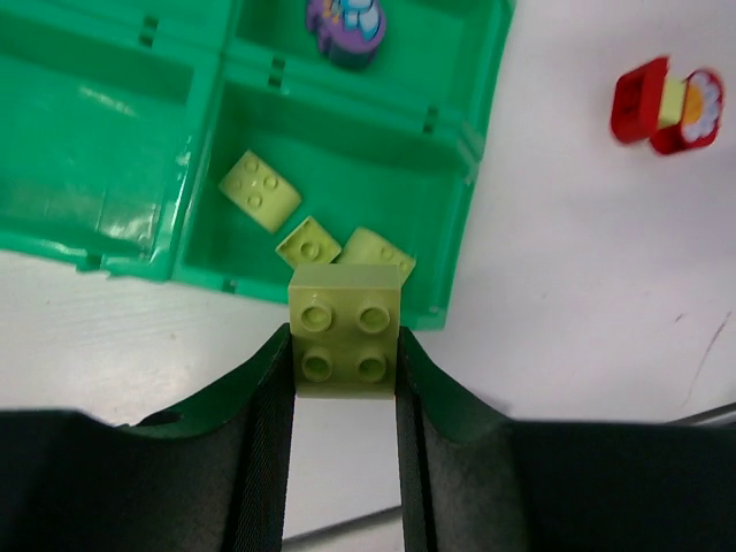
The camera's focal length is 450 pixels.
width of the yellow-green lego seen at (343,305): 3.1 cm
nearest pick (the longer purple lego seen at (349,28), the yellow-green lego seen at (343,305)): the yellow-green lego
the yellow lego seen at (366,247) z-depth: 31.1 cm
